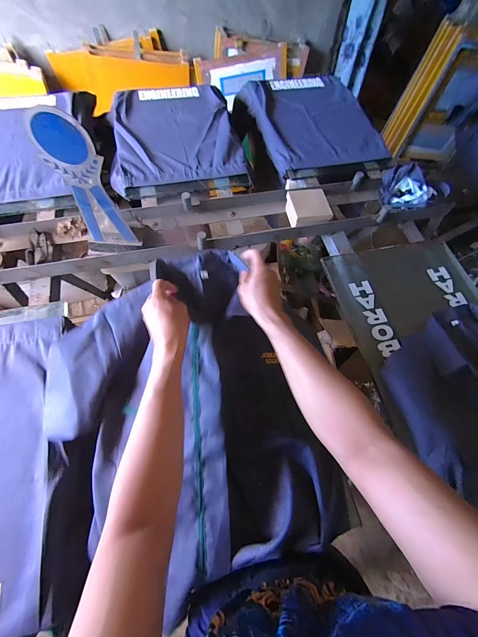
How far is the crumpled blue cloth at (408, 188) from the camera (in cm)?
84.4
